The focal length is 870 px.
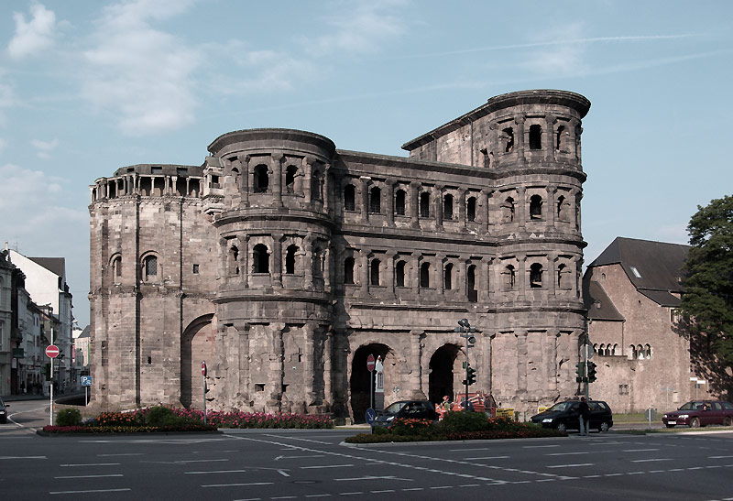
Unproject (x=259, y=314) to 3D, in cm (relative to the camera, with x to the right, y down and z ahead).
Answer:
(-577, 347, 4691)

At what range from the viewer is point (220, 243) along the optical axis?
49.3 metres

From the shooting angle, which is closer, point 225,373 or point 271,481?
point 271,481

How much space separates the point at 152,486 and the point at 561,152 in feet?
135

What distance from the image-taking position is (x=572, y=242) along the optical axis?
54188mm

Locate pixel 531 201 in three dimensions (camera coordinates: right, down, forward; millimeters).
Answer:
(10660, -3130, 55906)

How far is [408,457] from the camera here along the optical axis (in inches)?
1037

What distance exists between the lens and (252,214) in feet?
156

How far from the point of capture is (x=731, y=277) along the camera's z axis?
64500 mm

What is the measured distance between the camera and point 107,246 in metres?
51.7

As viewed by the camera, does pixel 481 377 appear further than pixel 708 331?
No

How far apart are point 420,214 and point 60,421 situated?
88.2ft

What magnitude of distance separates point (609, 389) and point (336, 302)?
24.1 metres

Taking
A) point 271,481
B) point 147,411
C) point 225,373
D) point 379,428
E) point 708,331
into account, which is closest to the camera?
point 271,481

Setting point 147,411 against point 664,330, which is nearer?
point 147,411

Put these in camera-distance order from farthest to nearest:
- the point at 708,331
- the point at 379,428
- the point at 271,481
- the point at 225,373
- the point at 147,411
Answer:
the point at 708,331 → the point at 225,373 → the point at 147,411 → the point at 379,428 → the point at 271,481

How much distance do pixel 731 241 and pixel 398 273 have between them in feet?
87.1

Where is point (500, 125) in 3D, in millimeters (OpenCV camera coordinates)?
(8556, -7942, 55281)

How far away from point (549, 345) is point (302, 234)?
665 inches

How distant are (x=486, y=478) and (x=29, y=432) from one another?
76.3 ft

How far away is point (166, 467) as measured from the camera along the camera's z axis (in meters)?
22.4

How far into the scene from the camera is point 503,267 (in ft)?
181

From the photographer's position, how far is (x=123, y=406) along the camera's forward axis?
4934 cm
